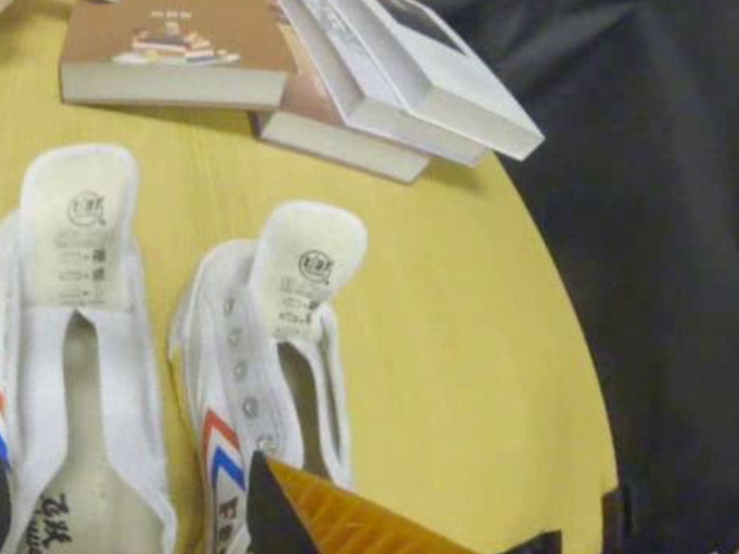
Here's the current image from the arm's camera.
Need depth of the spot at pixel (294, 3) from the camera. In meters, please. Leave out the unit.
0.510

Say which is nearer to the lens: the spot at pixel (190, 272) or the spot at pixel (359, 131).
spot at pixel (190, 272)

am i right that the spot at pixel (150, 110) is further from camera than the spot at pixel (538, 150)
No.

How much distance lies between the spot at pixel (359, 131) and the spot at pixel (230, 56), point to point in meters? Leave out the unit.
0.124

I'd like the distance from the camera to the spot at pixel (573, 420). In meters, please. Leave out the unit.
0.456

